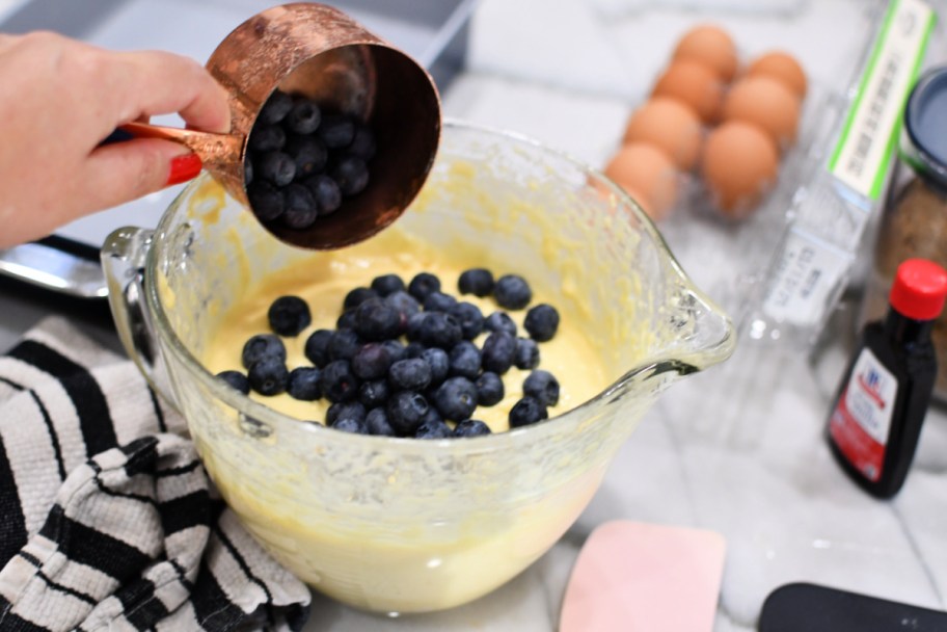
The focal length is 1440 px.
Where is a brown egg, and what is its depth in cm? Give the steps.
Position in the image: (738, 166)
Edges: (736, 218), (740, 121)
Size in the image = √((740 - 736)² + (218 - 121)²) = 97 px
Actual size ≈ 5.7 cm
Depth = focal length × actual size / size in the image = 1440 × 5.7 / 97 = 84.6 cm
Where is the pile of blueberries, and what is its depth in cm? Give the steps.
Position in the image: (408, 356)
Edges: (218, 374), (555, 334)
Size in the image = √((555 - 218)² + (374 - 334)²) = 339 px
Actual size ≈ 14.9 cm
Depth = focal length × actual size / size in the image = 1440 × 14.9 / 339 = 63.3 cm
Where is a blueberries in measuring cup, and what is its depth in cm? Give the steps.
Position in the image: (304, 160)
Edges: (253, 210), (352, 115)
Size in the image = √((352 - 253)² + (210 - 115)²) = 137 px
Actual size ≈ 5.9 cm
Depth = focal length × actual size / size in the image = 1440 × 5.9 / 137 = 62.0 cm
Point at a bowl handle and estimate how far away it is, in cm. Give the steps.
Position in the image: (133, 306)
Edges: (118, 229), (177, 410)
Size in the image = √((177 - 118)² + (410 - 229)²) = 190 px
Actual size ≈ 8.0 cm
Depth = focal length × actual size / size in the image = 1440 × 8.0 / 190 = 60.6 cm
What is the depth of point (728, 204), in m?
0.836
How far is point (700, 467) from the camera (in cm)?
71.3
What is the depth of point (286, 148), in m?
0.619
